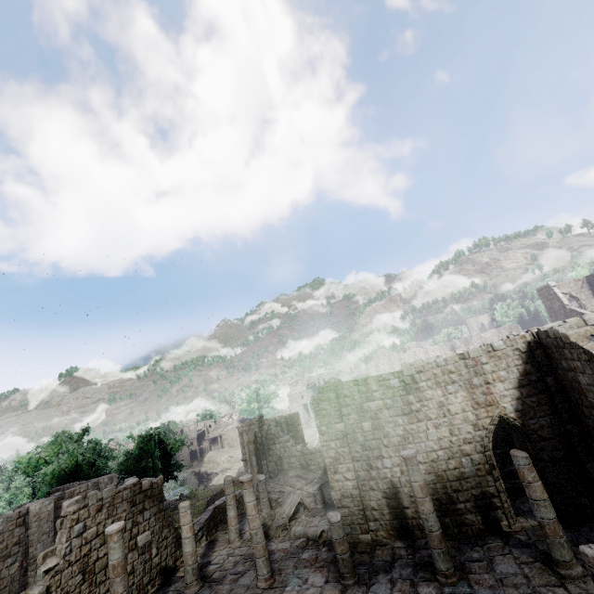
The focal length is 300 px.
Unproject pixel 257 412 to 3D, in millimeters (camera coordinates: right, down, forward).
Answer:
(-9878, 28937, 74375)

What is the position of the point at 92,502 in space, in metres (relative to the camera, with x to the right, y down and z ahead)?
(-8.61, 8.65, 12.50)

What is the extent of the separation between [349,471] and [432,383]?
566cm

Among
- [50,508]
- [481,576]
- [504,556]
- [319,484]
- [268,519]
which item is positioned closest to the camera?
[481,576]

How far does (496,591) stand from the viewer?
353 inches

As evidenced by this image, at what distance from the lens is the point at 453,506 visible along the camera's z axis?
1254cm

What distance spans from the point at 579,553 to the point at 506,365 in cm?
627

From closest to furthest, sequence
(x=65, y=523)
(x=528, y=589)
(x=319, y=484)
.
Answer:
(x=528, y=589) → (x=65, y=523) → (x=319, y=484)

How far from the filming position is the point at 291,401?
245ft

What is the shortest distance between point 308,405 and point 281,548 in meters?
59.7

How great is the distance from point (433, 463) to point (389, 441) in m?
1.98

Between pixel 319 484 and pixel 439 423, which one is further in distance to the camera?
pixel 319 484

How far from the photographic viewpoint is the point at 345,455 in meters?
14.0

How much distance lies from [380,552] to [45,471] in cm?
3350

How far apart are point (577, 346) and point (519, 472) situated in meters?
4.55

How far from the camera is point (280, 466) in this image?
24.8 meters

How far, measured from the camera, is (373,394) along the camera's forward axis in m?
14.5

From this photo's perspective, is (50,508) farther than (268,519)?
Yes

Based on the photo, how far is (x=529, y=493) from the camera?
956cm

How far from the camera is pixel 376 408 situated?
14.2 meters

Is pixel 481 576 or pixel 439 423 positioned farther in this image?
pixel 439 423

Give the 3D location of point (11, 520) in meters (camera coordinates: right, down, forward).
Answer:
(-18.09, 14.15, 18.83)

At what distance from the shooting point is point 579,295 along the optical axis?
103 ft
